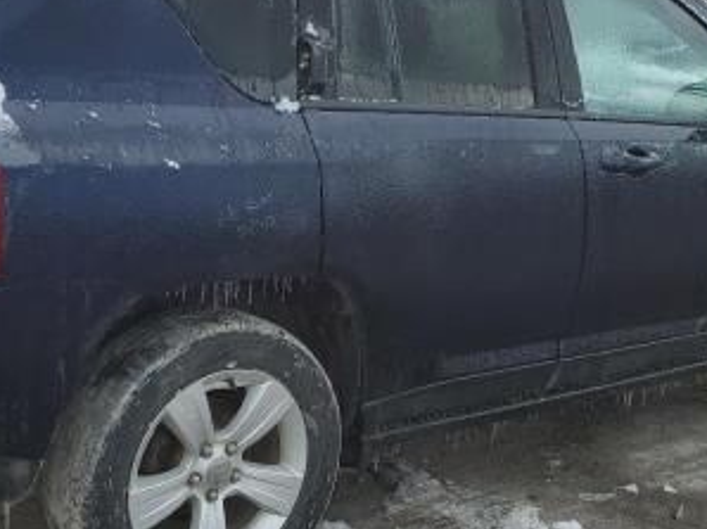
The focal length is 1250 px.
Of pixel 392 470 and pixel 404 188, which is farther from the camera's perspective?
pixel 392 470

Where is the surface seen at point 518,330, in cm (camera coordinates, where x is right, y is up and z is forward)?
(49, -20, 376)

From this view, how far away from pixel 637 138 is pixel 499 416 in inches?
38.2

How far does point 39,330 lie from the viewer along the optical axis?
276cm

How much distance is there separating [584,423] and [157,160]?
2.62 metres

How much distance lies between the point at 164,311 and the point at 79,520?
540 mm

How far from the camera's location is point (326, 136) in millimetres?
3199

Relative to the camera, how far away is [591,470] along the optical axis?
4455 millimetres

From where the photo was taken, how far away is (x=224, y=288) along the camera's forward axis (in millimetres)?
3101

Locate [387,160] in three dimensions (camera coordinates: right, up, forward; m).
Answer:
(0.09, 0.28, 3.31)

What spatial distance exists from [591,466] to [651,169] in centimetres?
114

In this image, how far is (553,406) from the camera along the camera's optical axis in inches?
159

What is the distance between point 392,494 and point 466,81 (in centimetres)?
138

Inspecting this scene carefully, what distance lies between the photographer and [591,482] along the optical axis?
434 centimetres

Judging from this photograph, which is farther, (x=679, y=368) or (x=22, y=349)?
(x=679, y=368)

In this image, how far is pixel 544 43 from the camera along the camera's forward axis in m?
3.80

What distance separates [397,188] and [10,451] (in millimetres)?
1210

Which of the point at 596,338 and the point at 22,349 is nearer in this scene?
the point at 22,349

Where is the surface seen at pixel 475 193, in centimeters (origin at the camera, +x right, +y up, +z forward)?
(34, 20, 350)

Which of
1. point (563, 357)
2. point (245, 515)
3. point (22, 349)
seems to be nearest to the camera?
point (22, 349)

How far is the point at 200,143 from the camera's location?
2963 mm

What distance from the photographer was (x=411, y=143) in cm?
337

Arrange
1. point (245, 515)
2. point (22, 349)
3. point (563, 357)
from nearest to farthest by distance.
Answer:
point (22, 349) < point (245, 515) < point (563, 357)
